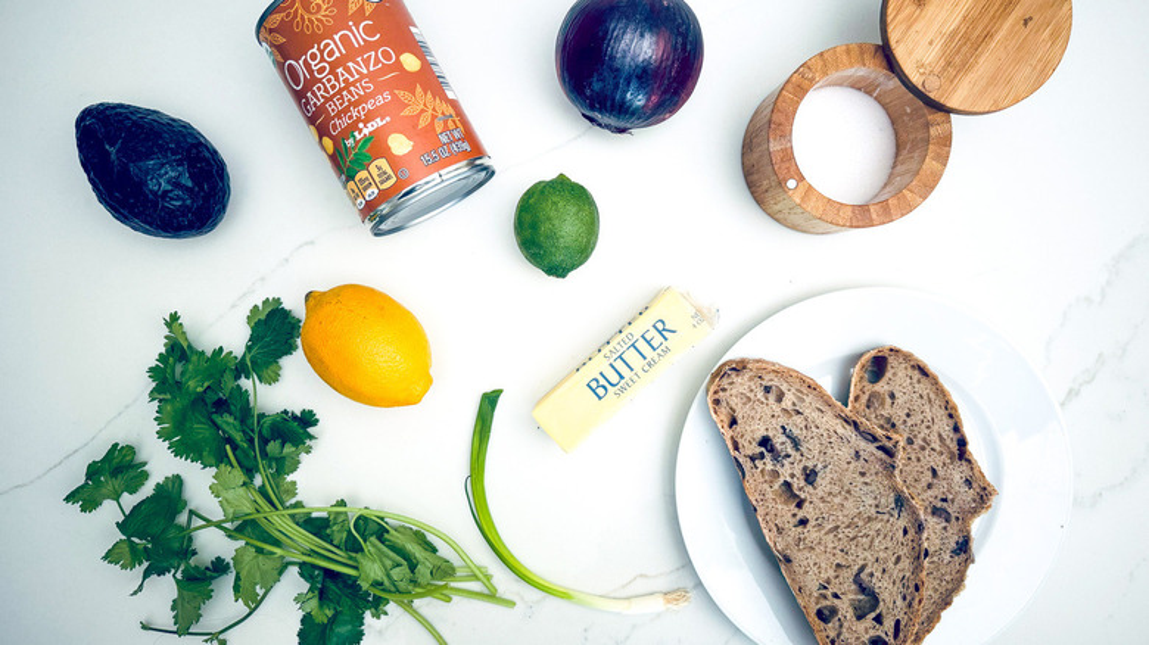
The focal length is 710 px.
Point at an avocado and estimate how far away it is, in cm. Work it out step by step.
Location: (152, 170)
Edge pixels: (77, 117), (221, 218)
Apparent size = √((221 - 77)² + (218 - 117)²) = 176 px
Physical size ≈ 10.2 cm
Depth = focal length · physical size / apparent size = 710 · 10.2 / 176 = 41.1 cm
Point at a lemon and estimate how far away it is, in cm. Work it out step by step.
Location: (366, 346)
Edge pixels: (305, 298), (426, 392)
Apparent size = √((426 - 305)² + (392 - 298)²) = 153 px
Physical size ≈ 8.7 cm
Depth = focal length · physical size / apparent size = 710 · 8.7 / 153 = 40.4 cm
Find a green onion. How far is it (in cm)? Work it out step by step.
Location: (520, 567)
Edge pixels: (473, 435), (620, 611)
Apparent size = √((620 - 473)² + (611 - 435)²) = 229 px
Physical size ≈ 14.7 cm
Depth = focal length · physical size / apparent size = 710 · 14.7 / 229 = 45.6 cm
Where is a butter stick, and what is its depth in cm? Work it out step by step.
Location: (622, 367)
Edge pixels: (547, 432), (696, 305)
Apparent size = √((696 - 547)² + (432 - 305)²) = 196 px
Physical size ≈ 12.0 cm
Depth = focal length · physical size / apparent size = 710 · 12.0 / 196 = 43.5 cm
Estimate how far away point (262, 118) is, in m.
0.469
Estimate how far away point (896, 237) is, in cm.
47.7
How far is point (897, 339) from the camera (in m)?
0.454
